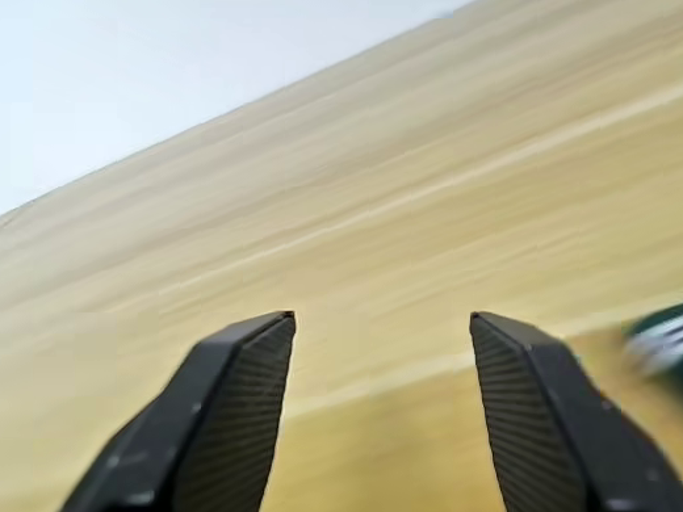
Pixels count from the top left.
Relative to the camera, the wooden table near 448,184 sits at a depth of 23 centimeters.
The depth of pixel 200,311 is 24 centimeters.
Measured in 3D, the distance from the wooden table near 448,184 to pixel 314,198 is 10 centimeters.
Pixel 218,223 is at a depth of 32 centimeters.
